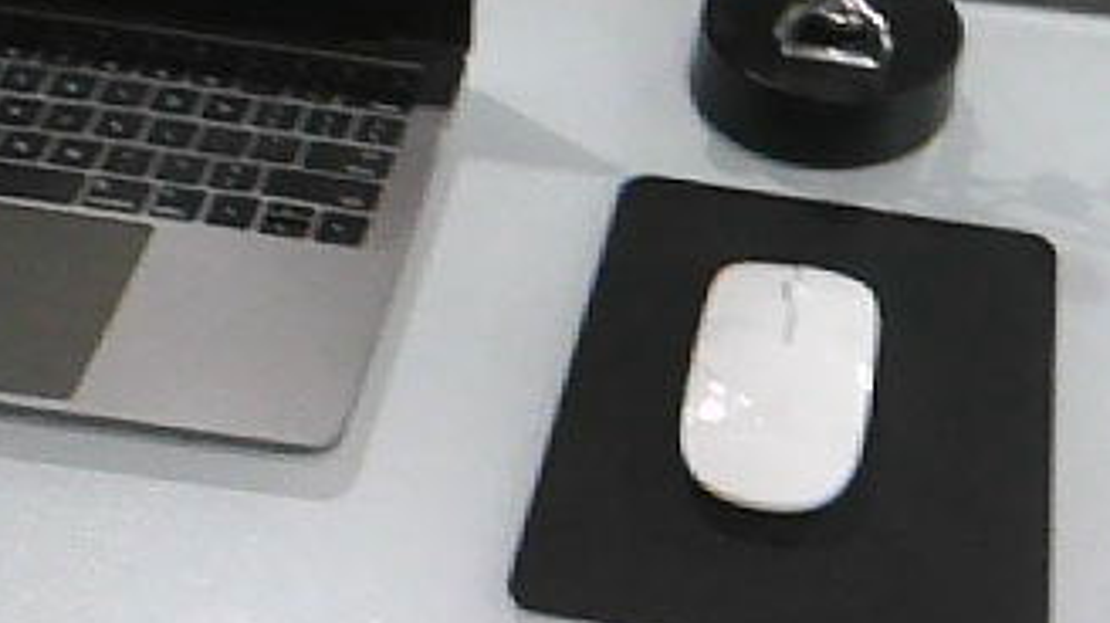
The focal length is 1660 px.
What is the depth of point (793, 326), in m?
0.547
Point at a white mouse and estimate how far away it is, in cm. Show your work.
Pixel: (780, 380)
Opposite edges: (688, 369), (871, 405)
Apparent size = √((871 - 688)² + (405 - 369)²) = 187 px
Real size ≈ 5.9 cm
Depth = focal length × real size / apparent size = 1660 × 5.9 / 187 = 52.4 cm
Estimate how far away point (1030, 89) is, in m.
0.679
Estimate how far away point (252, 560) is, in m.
0.500
